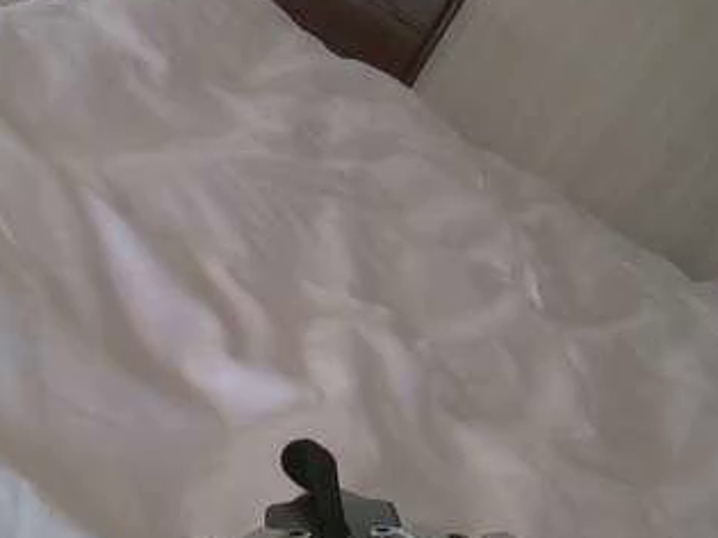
depth diff the spot at (x=641, y=495) - the spot at (x=308, y=381): 11.1 cm
measured depth of the spot at (x=671, y=71): 354.6 cm
closer: the spot at (x=160, y=217) or the spot at (x=265, y=231): the spot at (x=160, y=217)
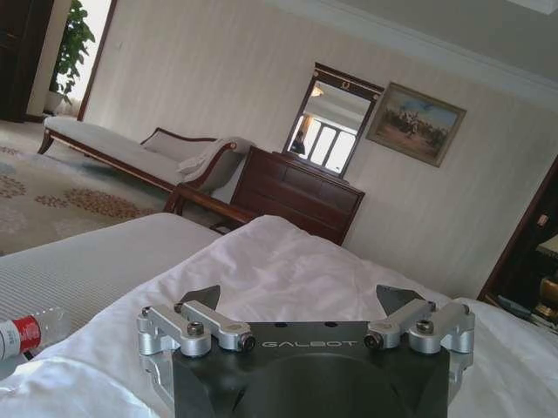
depth diff the spot at (x=66, y=126) - the spot at (x=119, y=284): 226.1 cm
measured depth of the spot at (x=367, y=158): 358.5 cm
closer: the spot at (x=251, y=109) or the spot at (x=67, y=178): the spot at (x=67, y=178)
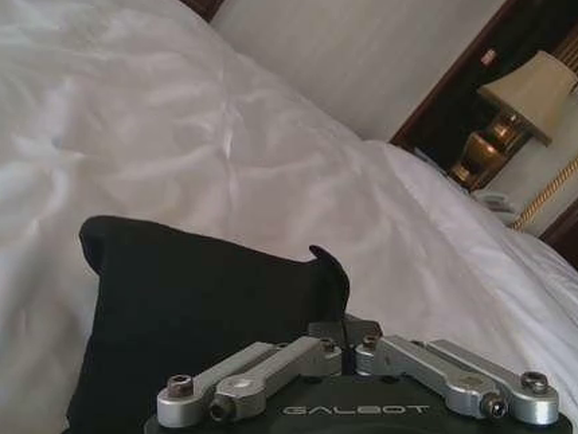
depth diff the spot at (x=289, y=102) - the spot at (x=381, y=307): 65.6 cm
measured depth of the spot at (x=417, y=4): 344.5 cm
closer: the spot at (x=516, y=316) or the spot at (x=516, y=149): the spot at (x=516, y=316)
